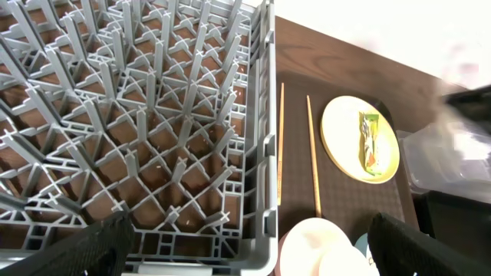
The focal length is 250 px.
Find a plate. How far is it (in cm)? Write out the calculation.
Pixel: (343, 139)
Opposite edges: (326, 107), (394, 175)
Size in the image = √((394 - 326)² + (175 - 107)²) = 96 px
True size ≈ 18.4 cm
Depth = focal length · true size / size in the image = 250 · 18.4 / 96 = 47.9 cm
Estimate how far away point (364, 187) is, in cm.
46.2
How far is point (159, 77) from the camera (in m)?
0.39
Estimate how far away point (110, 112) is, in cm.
34.4
